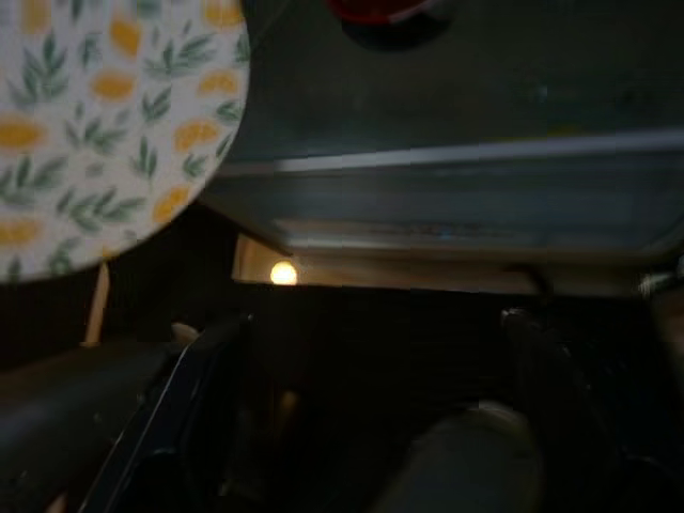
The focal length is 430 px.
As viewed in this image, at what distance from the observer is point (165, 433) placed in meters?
0.066

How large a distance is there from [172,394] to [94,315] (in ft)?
2.663

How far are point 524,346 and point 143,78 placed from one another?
19.3 cm

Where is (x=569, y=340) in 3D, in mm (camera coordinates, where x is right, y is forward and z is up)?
(45, 85, -18)

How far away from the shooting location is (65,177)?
0.642 feet

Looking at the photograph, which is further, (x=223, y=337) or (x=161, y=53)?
(x=161, y=53)

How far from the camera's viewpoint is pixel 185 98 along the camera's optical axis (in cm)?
20.1

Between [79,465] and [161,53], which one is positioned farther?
[79,465]

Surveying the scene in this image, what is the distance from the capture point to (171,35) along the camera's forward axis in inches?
7.81

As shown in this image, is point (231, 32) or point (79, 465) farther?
point (79, 465)

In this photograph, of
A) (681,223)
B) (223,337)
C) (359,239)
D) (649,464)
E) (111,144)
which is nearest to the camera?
(649,464)

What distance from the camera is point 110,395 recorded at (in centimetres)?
31.1

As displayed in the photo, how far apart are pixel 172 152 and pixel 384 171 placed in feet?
0.758

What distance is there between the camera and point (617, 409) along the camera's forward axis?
68mm

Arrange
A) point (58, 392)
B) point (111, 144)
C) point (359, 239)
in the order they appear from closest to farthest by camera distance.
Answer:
1. point (111, 144)
2. point (58, 392)
3. point (359, 239)

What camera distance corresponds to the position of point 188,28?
7.82 inches

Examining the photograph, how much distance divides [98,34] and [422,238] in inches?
16.50

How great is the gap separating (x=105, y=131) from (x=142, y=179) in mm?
26

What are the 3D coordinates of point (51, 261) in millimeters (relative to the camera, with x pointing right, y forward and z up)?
(-132, 197, -5)

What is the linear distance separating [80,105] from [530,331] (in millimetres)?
205

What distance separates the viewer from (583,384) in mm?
73

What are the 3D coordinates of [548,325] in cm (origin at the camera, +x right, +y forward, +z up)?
(4.4, 9.2, -1.6)

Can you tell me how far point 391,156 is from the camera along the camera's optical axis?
0.378 m
